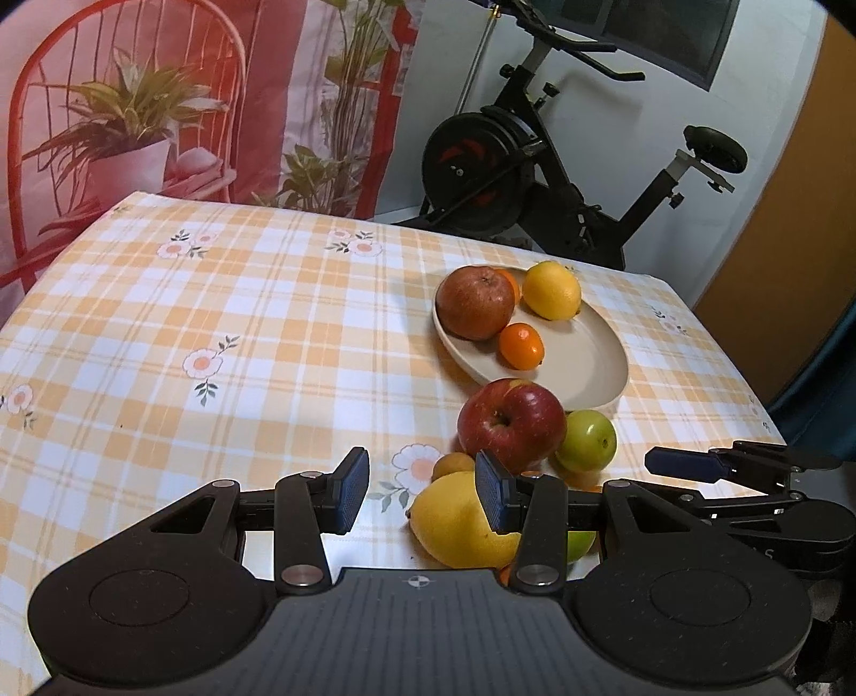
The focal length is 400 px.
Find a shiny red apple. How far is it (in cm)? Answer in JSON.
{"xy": [515, 419], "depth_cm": 23.2}
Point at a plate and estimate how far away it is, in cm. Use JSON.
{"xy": [583, 368], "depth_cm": 36.4}
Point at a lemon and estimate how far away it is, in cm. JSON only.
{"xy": [551, 288], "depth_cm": 37.6}
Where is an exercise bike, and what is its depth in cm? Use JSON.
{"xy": [480, 160], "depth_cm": 127.4}
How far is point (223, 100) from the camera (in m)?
0.496
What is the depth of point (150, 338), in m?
0.268
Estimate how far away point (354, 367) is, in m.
0.304
